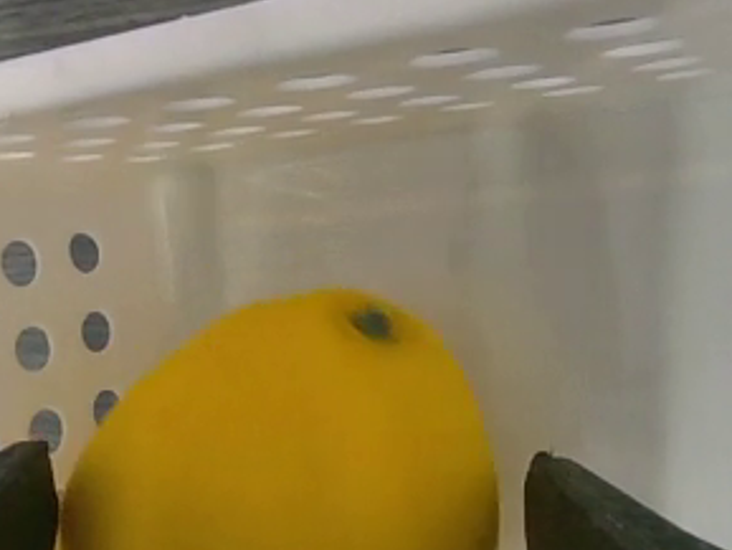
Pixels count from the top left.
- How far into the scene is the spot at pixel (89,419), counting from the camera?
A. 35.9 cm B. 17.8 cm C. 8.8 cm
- B
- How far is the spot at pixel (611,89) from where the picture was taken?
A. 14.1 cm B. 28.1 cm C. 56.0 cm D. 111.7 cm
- A
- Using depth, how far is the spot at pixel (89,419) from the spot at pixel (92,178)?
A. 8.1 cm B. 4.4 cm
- B
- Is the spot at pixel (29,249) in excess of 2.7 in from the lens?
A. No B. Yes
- B
